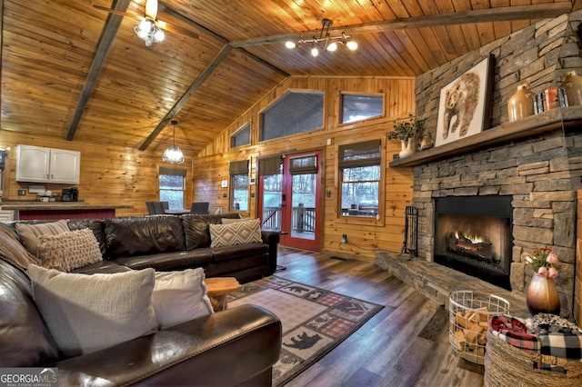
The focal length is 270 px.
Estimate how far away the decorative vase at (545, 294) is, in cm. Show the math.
Endpoints: (535, 273), (535, 314)
Actual size ~ 28.9 cm
Size in the image = 314 - 273 = 41 px
Distance = focal length * actual size / size in the image = 270 * 28.9 / 41 = 190.3 cm
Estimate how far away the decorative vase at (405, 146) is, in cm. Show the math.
Endpoints: (408, 138), (408, 156)
Actual size ~ 26.1 cm
Size in the image = 156 - 138 = 18 px
Distance = focal length * actual size / size in the image = 270 * 26.1 / 18 = 391.5 cm
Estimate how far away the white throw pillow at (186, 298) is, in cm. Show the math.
Endpoints: (152, 303), (207, 290)
Actual size ~ 22.1 cm
Size in the image = sqrt((207 - 152)**2 + (303 - 290)**2) = 57 px
Distance = focal length * actual size / size in the image = 270 * 22.1 / 57 = 104.7 cm
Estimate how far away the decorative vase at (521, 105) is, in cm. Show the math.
Endpoints: (520, 84), (520, 120)
Actual size ~ 31.4 cm
Size in the image = 120 - 84 = 36 px
Distance = focal length * actual size / size in the image = 270 * 31.4 / 36 = 235.5 cm
